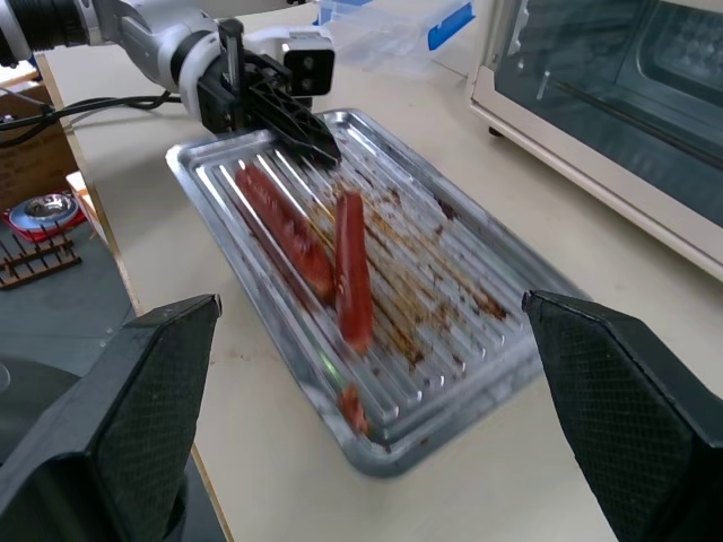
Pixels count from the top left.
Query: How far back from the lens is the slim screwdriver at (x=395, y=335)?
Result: I can't spot any slim screwdriver.
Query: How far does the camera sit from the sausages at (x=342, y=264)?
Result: 22.8 cm.
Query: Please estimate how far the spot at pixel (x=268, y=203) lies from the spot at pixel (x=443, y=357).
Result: 13.3 cm.
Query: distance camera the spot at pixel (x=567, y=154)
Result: 34.5 cm.
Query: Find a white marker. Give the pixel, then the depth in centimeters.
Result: This photo doesn't show any white marker.
